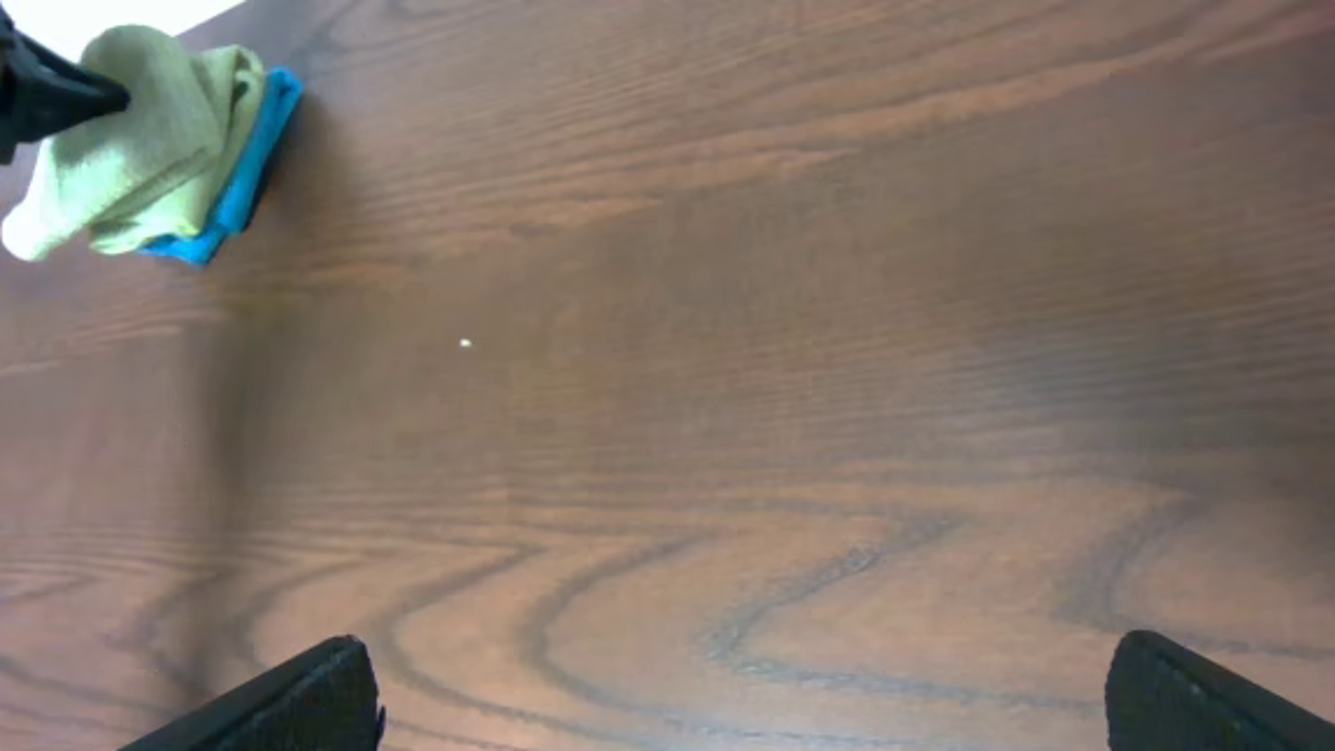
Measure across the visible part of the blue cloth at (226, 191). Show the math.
Physical size ≈ 16.1 cm
Edges: (177, 259), (301, 88)
Apparent size = √((301 - 177)² + (259 - 88)²) = 211 px
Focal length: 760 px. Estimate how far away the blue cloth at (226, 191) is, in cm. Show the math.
Depth = focal length × physical size / apparent size = 760 × 16.1 / 211 = 58.0 cm
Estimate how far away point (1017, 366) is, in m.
0.30
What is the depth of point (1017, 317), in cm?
30.5
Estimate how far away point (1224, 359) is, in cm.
26.9
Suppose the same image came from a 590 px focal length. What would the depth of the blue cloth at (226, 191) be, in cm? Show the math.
Depth = focal length × physical size / apparent size = 590 × 16.1 / 211 = 45.0 cm
